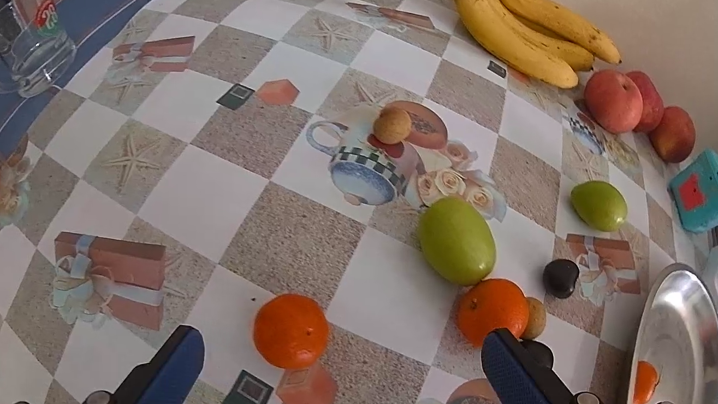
To drag a cursor across this photo from the green fruit @ (x=457, y=243) to the orange @ (x=290, y=332), which way would you move the mouse, right or left?
left
Cutting the photo along a vertical line between the orange @ (x=290, y=332) and the green fruit @ (x=457, y=243), which half, left or right, would the green fruit @ (x=457, y=243) end up in?
right
If the photo is trimmed a little at a time from the bottom, which of the orange @ (x=290, y=332) or the green fruit @ (x=457, y=243) gets cut off first?
the orange
Cropping slivers off the image's upper edge, which object is lost sooner, the orange @ (x=290, y=332) or the green fruit @ (x=457, y=243)?
the green fruit
